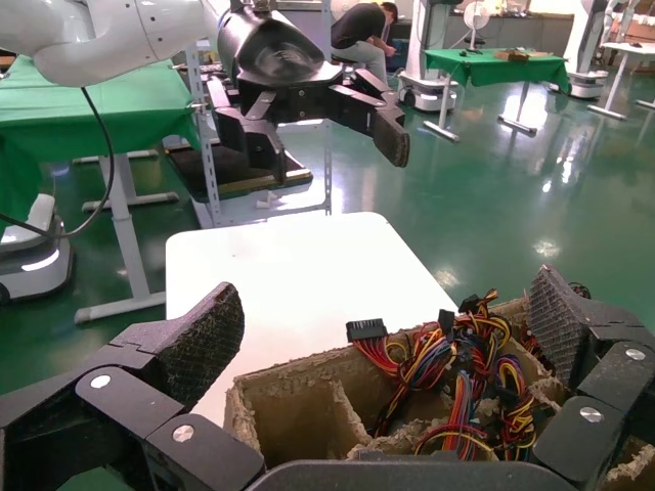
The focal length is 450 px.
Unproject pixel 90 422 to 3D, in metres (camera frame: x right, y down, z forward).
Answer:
(-0.046, 0.034, 0.088)

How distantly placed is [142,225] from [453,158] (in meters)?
2.211

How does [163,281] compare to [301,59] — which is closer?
[301,59]

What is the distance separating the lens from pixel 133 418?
0.267 feet

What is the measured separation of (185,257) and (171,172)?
2120 mm

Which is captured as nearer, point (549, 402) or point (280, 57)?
point (280, 57)

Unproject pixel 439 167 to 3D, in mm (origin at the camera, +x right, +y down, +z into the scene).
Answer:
(813, -566, 3195)

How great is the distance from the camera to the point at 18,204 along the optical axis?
1.358 m

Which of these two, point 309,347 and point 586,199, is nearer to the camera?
point 309,347

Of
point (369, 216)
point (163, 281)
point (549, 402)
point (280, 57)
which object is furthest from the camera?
point (163, 281)

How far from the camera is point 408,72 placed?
13.668 feet

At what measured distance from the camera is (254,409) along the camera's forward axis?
429mm

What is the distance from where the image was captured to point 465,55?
3.480 metres

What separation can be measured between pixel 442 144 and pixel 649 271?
185.8 cm

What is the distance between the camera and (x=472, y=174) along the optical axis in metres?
3.076

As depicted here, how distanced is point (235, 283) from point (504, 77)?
10.538 feet

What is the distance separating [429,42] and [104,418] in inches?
178.84

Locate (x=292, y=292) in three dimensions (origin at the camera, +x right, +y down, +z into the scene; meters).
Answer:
(-0.074, 0.099, 0.955)

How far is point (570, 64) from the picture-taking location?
4.843 metres

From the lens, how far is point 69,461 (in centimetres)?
8.9

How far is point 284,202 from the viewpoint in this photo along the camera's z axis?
6.195 feet

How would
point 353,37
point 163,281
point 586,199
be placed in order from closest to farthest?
point 163,281
point 586,199
point 353,37

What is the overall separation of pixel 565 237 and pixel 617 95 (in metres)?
3.540
